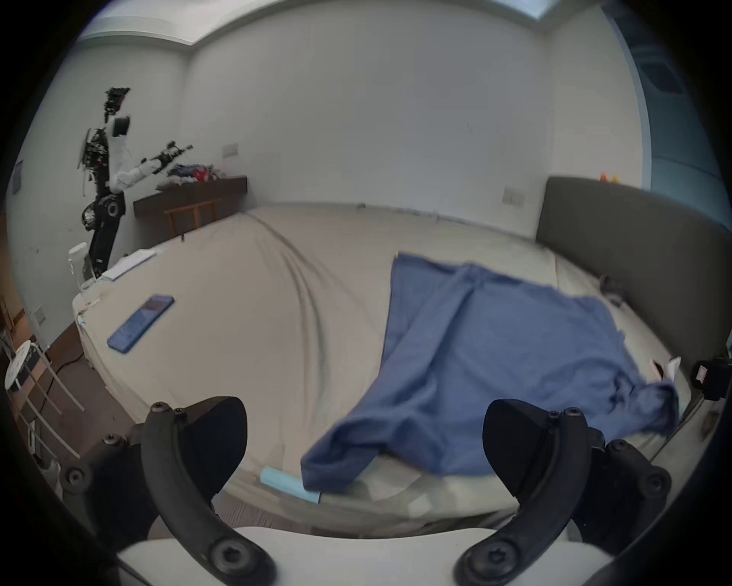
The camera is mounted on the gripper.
The distance between the lens and the point at (460, 118) is 101.5 centimeters.
The point at (495, 410) is at a depth of 6.8 centimeters.
The range from the camera to the point at (443, 330) is 30.5 centimeters.
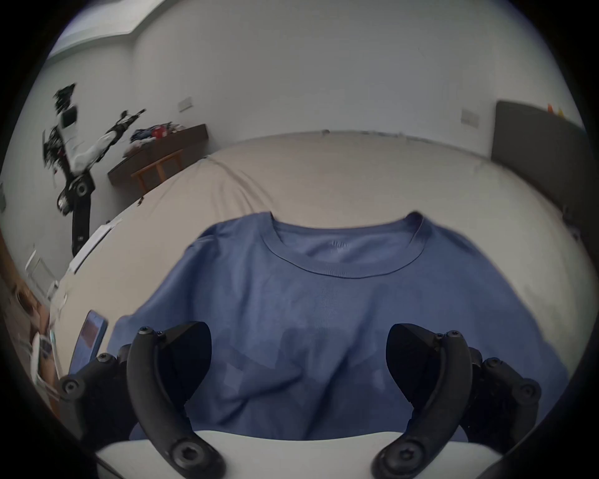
The distance between the lens and the point at (333, 198) is 28.4 centimeters.
The point at (346, 173) is at a depth of 37.4 centimeters.
The range from the camera to the point at (410, 131) is 86.4 centimeters.
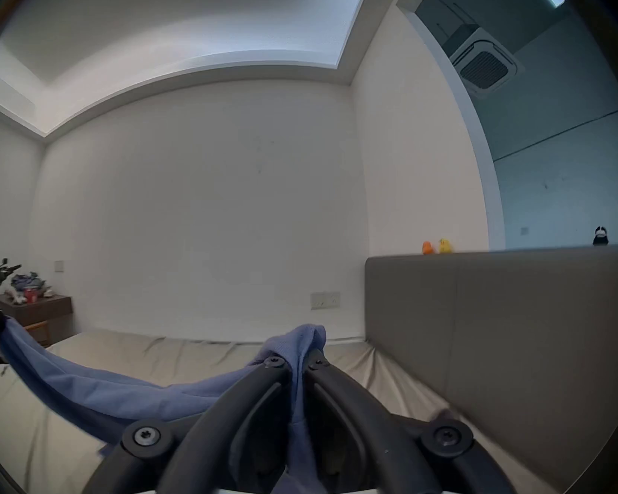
The distance between the lens and the point at (391, 326) is 88.3 centimeters.
The point at (414, 416) is at a depth of 46.5 centimeters.
The range from the camera to the point at (164, 151) is 112.7 centimeters.
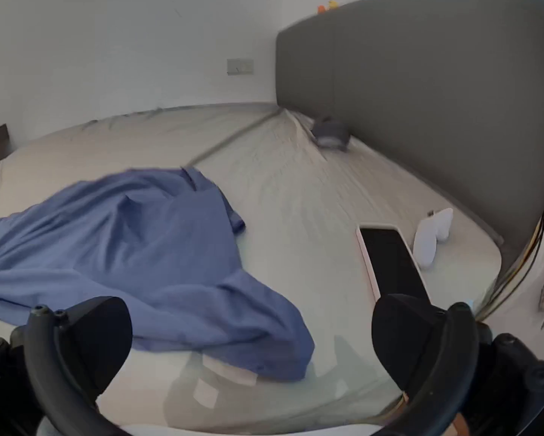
The distance between the lens and the point at (287, 121) is 83.7 centimeters.
The point at (311, 194) is at a depth of 38.6 centimeters.
The range from the camera to the point at (413, 141) is 44.9 centimeters.
